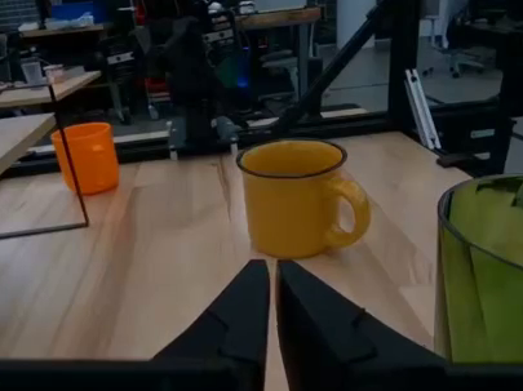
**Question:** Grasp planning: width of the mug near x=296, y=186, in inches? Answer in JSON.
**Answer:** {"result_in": 4.4}

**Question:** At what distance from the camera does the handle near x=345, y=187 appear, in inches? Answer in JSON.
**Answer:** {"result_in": 15.5}

